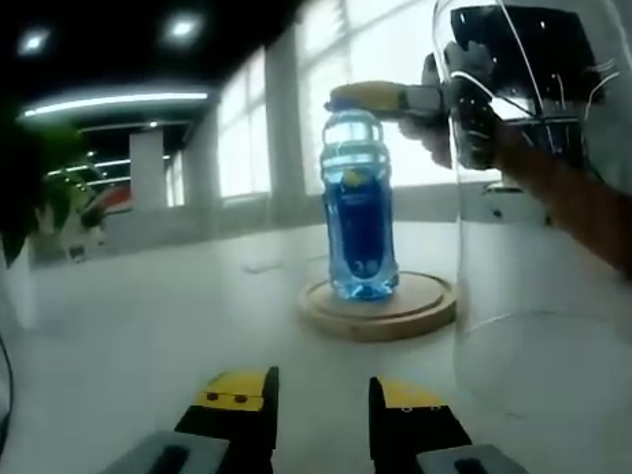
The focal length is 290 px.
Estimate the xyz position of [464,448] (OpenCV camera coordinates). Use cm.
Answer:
(3.8, 5.6, 5.4)

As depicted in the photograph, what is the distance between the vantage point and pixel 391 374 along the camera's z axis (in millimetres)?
177

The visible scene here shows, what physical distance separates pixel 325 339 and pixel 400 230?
711 mm

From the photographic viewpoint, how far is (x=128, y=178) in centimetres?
456.5

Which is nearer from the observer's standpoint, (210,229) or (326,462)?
(326,462)

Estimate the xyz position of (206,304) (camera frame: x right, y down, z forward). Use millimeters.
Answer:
(-148, 89, 364)

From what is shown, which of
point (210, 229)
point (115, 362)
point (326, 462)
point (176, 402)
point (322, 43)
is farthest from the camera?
point (322, 43)

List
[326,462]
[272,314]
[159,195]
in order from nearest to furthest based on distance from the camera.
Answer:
[326,462], [272,314], [159,195]

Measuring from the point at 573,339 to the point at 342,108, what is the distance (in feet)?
0.945

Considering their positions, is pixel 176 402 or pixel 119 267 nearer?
pixel 176 402

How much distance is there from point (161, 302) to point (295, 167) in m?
2.397

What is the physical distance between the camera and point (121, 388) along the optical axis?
0.165 m

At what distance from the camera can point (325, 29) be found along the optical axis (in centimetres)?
203.1

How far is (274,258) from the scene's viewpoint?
0.661 meters

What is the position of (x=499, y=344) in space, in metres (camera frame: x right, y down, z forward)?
(0.143, 0.084, 0.183)

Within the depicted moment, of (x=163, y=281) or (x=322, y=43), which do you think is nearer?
(x=163, y=281)

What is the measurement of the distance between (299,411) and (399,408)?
0.300 feet

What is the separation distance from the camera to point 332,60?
203.4 centimetres

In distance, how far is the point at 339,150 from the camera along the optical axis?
0.829 feet

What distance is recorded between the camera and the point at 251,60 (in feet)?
10.673

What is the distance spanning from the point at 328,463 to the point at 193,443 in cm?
8.1

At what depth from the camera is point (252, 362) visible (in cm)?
21.2
